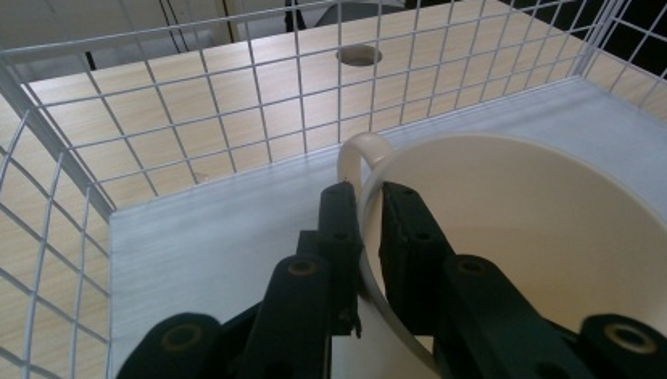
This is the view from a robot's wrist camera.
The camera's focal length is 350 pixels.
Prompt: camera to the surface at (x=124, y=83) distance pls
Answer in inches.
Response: 13.3 inches.

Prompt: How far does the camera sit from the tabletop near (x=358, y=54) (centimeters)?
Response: 37.8 centimeters.

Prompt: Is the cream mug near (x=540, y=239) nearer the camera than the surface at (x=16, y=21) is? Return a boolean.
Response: True

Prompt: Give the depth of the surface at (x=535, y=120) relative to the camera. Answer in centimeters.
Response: 27.0 centimeters.

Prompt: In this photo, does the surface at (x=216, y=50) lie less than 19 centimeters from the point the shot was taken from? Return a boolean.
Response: False

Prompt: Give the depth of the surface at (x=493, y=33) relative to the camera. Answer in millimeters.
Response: 410 millimeters.

